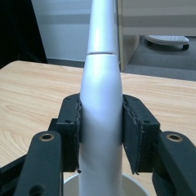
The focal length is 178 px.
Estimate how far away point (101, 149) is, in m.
0.09
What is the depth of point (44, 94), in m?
0.40
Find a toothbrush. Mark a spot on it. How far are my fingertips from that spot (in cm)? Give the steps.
Where the fingertips would meet: pixel (99, 108), depth: about 11.2 cm
Toothbrush: pixel (100, 101), depth: about 8.9 cm
Ahead = object depth - fingertip depth = 8.9 - 11.2 = -2.3 cm
Right of the fingertips: about -0.1 cm
Down from the fingertips: about -0.5 cm
Total distance = sqrt(ahead^2 + right^2 + down^2) = sqrt((-2.3)^2 + (-0.1)^2 + (-0.5)^2) = 2.4 cm
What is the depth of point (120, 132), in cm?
9.4
